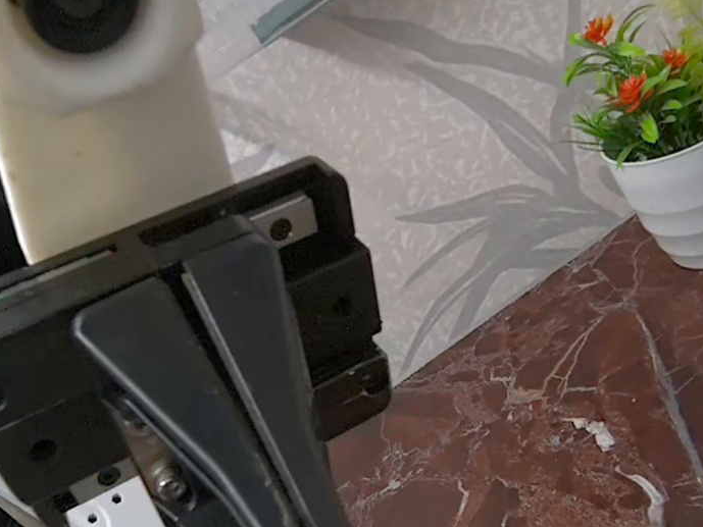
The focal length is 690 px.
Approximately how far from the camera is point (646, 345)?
55.0 cm

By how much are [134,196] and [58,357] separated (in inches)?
1.57

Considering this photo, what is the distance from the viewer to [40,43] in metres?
0.115

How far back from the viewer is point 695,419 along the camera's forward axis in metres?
0.464

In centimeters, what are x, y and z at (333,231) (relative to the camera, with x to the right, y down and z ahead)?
(-0.5, -0.7, 18.5)

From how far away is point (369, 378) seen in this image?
0.637 feet

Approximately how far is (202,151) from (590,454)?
419 mm

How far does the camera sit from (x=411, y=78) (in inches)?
28.27

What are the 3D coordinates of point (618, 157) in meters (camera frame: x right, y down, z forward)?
(0.215, -0.076, 0.567)

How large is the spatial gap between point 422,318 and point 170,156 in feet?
2.140

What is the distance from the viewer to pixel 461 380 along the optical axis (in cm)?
65.3

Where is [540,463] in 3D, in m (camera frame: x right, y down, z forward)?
(0.145, 0.146, 0.514)

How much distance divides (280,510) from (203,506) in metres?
0.048

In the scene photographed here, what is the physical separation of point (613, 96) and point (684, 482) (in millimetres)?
277

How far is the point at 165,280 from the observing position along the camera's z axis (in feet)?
0.494

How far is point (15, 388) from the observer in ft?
0.475

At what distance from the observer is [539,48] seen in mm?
729

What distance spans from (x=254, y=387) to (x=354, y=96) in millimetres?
608
